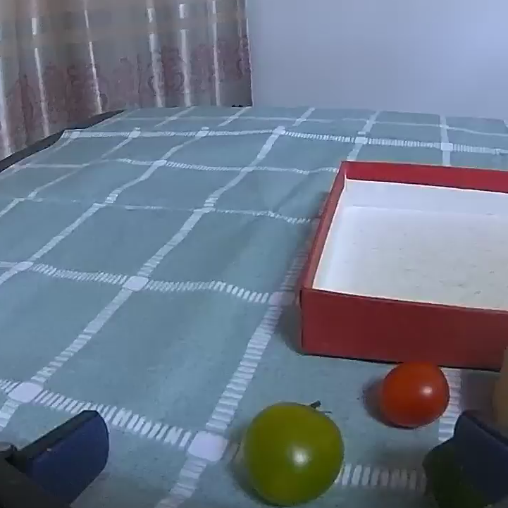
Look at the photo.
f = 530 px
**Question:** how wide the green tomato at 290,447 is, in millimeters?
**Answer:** Roughly 32 millimeters.

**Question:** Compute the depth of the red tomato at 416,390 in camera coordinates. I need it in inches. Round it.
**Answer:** About 7 inches from the camera.

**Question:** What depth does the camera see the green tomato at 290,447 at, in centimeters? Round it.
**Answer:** 16 centimeters from the camera.

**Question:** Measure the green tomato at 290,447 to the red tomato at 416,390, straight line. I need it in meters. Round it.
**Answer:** Just about 0.06 meters.

